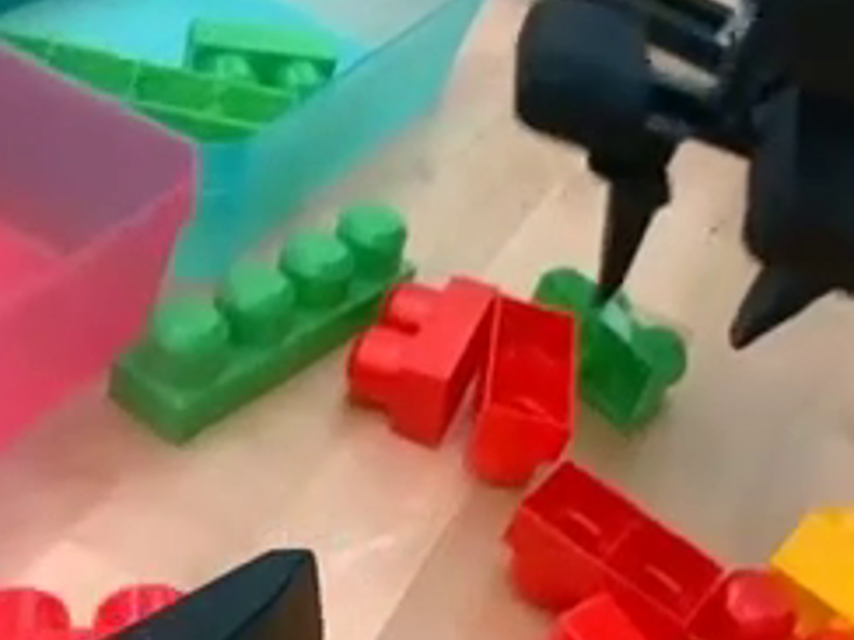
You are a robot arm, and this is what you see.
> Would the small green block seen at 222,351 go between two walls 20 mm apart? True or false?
False
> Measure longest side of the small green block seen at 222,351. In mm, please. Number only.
125
